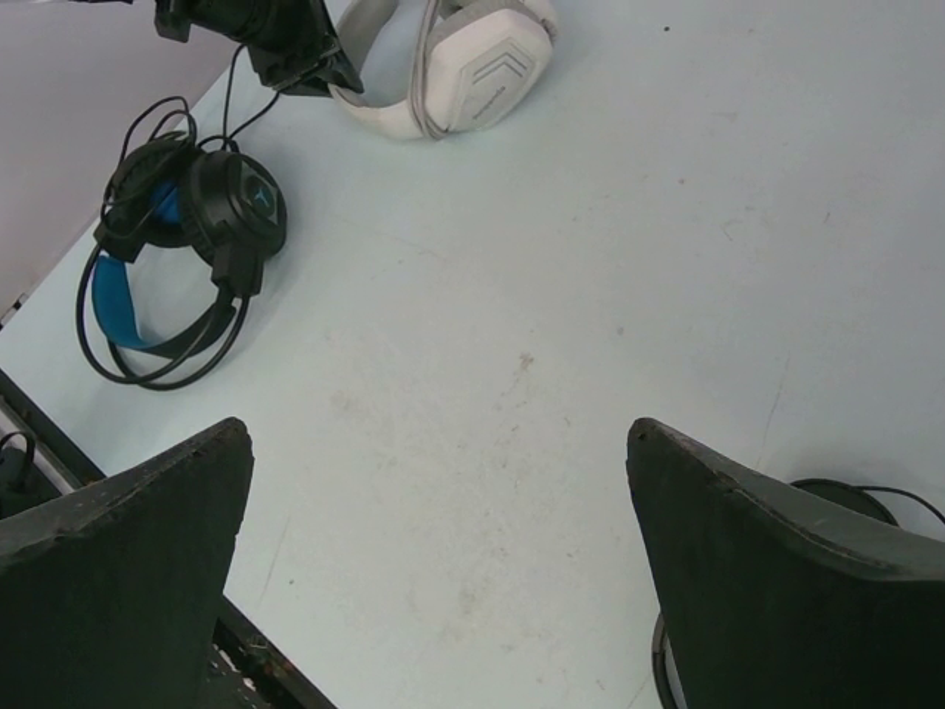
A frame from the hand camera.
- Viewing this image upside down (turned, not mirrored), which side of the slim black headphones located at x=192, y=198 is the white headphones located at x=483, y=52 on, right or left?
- Left.
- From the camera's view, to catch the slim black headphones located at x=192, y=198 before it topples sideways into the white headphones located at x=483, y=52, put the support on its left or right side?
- Right.
